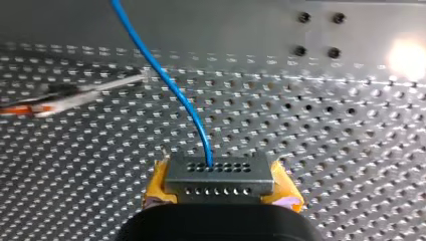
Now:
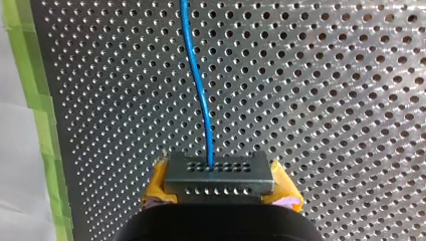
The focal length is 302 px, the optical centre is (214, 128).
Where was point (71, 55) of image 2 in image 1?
out of view
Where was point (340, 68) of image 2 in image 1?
hidden
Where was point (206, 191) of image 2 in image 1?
moved
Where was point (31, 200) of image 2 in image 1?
out of view
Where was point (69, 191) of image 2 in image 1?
out of view
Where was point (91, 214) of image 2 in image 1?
out of view
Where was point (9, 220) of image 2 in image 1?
out of view
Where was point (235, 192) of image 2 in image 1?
moved
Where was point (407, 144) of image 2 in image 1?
hidden
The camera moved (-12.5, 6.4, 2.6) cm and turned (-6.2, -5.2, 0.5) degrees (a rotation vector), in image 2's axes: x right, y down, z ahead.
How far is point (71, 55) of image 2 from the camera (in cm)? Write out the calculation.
Match in image 1: out of view, so can't triangulate
Depth ~ 41.7 cm
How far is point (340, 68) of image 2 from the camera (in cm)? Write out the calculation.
Match in image 1: hidden, so can't triangulate
Depth ~ 32.6 cm
